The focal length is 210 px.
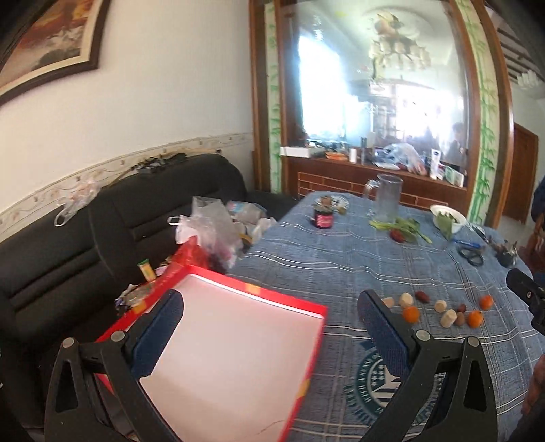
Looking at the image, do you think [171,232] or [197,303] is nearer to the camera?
[197,303]

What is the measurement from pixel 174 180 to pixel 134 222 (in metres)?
0.34

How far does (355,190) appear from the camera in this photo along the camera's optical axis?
1.14 meters

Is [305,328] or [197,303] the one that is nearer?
[305,328]

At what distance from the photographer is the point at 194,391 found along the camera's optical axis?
0.18 metres

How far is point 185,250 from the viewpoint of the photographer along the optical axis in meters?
0.74

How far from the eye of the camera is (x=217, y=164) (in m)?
1.30

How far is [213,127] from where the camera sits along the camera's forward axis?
1.42 metres

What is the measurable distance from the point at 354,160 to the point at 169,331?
1257mm

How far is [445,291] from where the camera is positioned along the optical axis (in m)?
0.31

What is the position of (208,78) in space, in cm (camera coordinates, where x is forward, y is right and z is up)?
(122.8, -46.4, 114.2)

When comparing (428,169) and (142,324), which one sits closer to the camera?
(142,324)

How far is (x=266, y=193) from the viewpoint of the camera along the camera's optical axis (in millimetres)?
1539

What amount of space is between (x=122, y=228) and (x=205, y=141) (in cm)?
90.0

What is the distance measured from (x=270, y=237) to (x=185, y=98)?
1260mm

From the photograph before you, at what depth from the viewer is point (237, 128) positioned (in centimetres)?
161.1

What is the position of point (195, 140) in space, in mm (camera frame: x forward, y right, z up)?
(1331, -535, 637)
